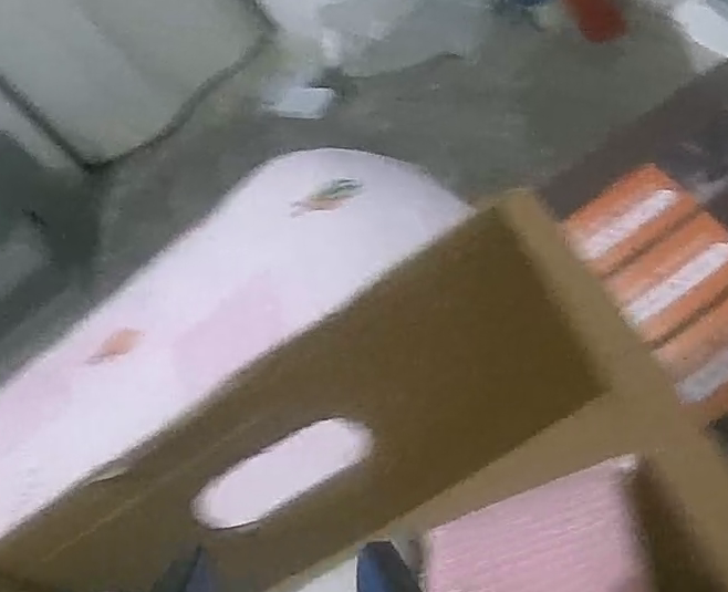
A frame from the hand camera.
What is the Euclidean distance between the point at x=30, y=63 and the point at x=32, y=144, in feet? 0.8 feet
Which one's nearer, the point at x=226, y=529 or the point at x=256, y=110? The point at x=226, y=529
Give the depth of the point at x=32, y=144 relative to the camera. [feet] 7.4 feet
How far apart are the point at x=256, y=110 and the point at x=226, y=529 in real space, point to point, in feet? 5.8 feet
